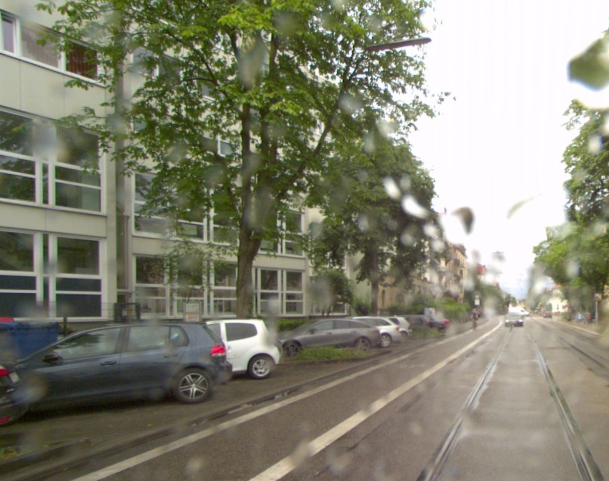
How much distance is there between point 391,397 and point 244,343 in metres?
4.12

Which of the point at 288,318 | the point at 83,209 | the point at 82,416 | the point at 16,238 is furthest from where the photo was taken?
the point at 288,318

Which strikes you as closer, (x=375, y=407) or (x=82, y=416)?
(x=375, y=407)

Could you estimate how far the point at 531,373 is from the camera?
10538 mm

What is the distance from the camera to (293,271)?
3031 cm

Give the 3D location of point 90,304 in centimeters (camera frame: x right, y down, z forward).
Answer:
(-698, 239, 1832)

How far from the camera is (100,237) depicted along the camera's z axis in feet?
61.6

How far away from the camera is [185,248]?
2469cm

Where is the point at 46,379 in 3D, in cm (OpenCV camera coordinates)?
(-371, 216, 799)

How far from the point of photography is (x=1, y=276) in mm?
17120

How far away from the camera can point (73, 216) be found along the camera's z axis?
1839 cm

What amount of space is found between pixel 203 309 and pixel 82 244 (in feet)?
20.1

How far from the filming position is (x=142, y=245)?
23567 millimetres

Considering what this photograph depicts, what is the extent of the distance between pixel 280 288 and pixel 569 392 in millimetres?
22577

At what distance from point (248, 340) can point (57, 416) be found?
4.43 meters

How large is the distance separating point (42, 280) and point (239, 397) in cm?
1063

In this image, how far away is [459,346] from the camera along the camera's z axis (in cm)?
1973

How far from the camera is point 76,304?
18.1m

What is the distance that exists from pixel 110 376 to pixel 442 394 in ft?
18.7

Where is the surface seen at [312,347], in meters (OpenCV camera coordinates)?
(0.42, 3.84, 16.82)

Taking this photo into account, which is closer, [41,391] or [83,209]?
[41,391]

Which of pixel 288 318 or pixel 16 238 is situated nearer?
pixel 16 238

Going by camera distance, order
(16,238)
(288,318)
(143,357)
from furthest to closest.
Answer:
(288,318)
(16,238)
(143,357)
